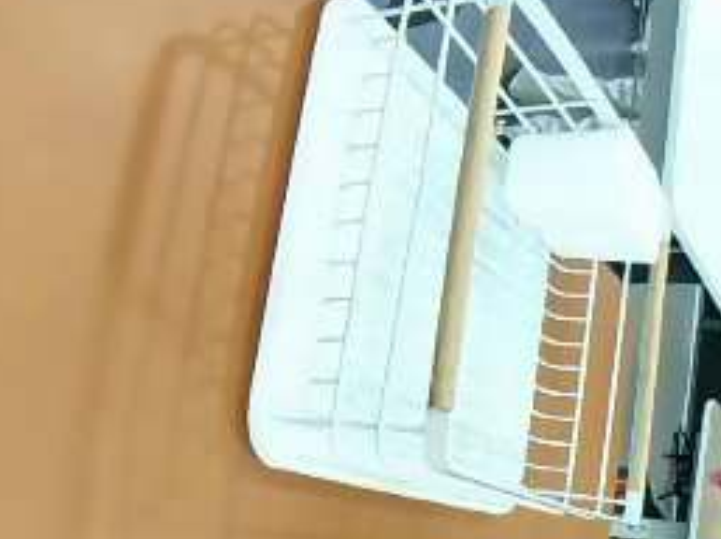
Q: How much further from the camera does the point at (699, 147) appear to be than the point at (113, 447)? Round it.
A: Roughly 115 centimetres
Q: the depth at the point at (402, 411)? Round it.
A: Roughly 75 centimetres
Q: Measure the straight-line distance from the point at (699, 147) to the point at (366, 124). Round it.
A: Roughly 111 centimetres
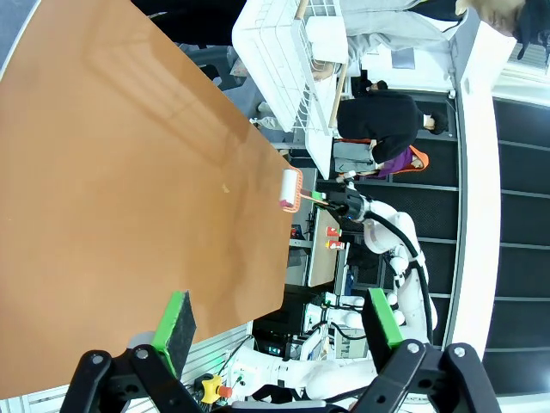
Q: How much further from the camera does the point at (459, 217) appear to be than the point at (245, 98)? Round it.
A: Roughly 159 centimetres
Q: the depth at the point at (528, 188)? Round it.
A: Roughly 336 centimetres
Q: Measure the straight-line distance from the point at (459, 217) to the point at (245, 98). Round it.
A: Roughly 342 centimetres
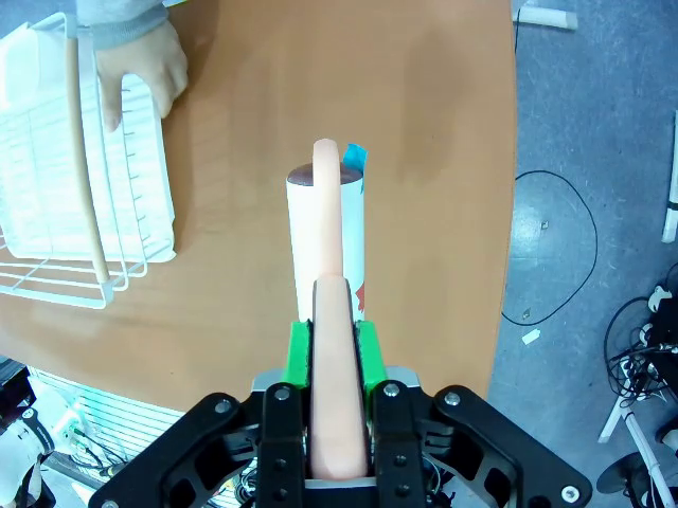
Q: How much further from the camera does the point at (156, 380) appear to be than the point at (364, 440)? Round it.
A: Roughly 46 centimetres
Q: the depth at the point at (45, 188)? Round it.
A: Roughly 48 centimetres
Q: Measure the straight-line distance from the point at (45, 188) to the point at (156, 380). Round it.
A: Roughly 37 centimetres
